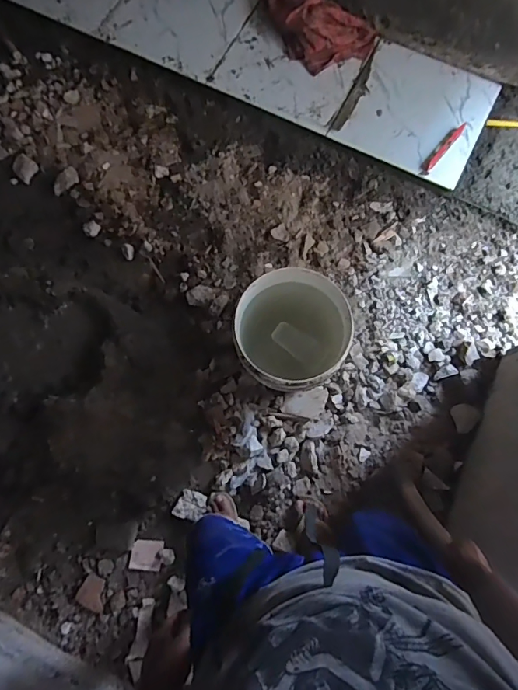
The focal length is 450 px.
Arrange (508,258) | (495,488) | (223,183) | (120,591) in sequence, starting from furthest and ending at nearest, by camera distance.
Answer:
(223,183)
(508,258)
(120,591)
(495,488)

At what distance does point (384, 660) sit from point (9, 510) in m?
1.41

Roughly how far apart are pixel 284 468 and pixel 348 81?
1.41 metres

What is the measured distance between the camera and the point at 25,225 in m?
1.70

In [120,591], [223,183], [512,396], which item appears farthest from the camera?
[223,183]

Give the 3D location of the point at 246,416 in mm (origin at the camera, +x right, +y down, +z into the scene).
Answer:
(-36, 226, 1448)

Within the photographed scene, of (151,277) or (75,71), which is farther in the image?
(75,71)

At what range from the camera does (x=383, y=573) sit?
1.727ft

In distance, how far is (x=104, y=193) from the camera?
5.589 ft

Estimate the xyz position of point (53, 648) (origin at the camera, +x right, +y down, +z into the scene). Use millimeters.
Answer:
(-564, 840, 1301)

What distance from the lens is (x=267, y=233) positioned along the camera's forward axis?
5.297ft

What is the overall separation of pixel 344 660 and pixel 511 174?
1.67 meters

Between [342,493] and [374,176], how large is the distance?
3.637ft

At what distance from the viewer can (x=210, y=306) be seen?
5.037 ft

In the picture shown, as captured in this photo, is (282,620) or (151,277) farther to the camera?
(151,277)

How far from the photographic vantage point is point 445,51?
5.153 feet

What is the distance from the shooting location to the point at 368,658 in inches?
13.54

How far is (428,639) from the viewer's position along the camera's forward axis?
0.38 m

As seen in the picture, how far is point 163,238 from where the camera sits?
1.67 m

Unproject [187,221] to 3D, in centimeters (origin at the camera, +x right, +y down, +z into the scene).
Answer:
(-25.6, -45.9, 168.0)

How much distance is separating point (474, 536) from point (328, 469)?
47.1 cm

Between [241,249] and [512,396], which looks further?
[241,249]

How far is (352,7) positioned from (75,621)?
219.9 centimetres
